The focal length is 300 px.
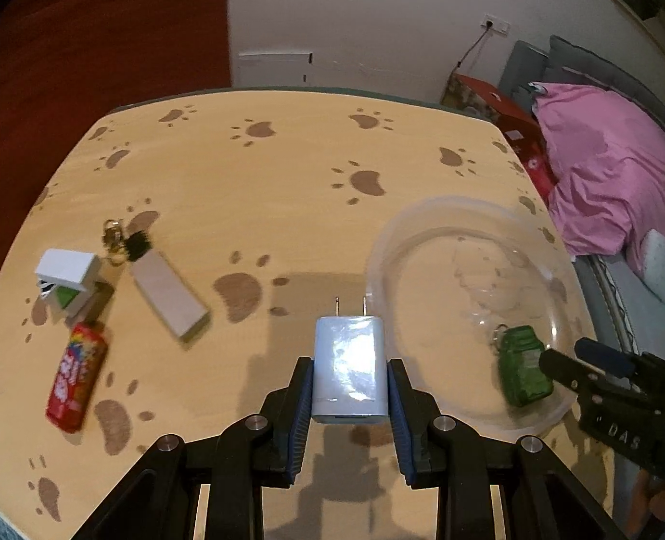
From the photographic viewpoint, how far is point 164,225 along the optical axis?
0.854 feet

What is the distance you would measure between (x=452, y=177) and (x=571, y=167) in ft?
3.418

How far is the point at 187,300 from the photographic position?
8.19 inches

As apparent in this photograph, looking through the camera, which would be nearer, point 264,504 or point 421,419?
point 421,419

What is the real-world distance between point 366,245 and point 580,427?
0.719ft

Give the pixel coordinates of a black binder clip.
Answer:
[136,245]

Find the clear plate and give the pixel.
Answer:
(444, 214)

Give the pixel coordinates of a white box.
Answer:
(66, 267)

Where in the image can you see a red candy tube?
(76,378)

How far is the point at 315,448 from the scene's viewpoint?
0.174m

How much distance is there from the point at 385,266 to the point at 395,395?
0.553 ft

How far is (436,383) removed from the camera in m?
0.204

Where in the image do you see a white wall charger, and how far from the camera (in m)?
(350, 344), 0.114 m

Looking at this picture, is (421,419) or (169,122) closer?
(421,419)

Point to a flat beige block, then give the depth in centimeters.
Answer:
[170,296], 20.8 centimeters

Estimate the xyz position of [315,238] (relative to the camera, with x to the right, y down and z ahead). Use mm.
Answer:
(-15, -28, 264)

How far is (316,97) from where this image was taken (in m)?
0.411

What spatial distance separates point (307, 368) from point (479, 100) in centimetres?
144.8

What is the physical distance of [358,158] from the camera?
332 millimetres

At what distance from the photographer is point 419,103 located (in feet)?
1.462

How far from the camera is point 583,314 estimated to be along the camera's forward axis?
0.820 feet

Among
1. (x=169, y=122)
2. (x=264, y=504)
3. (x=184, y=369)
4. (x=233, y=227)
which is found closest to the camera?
(x=264, y=504)

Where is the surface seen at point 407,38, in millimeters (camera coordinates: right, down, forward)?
(368, -1233, 1174)
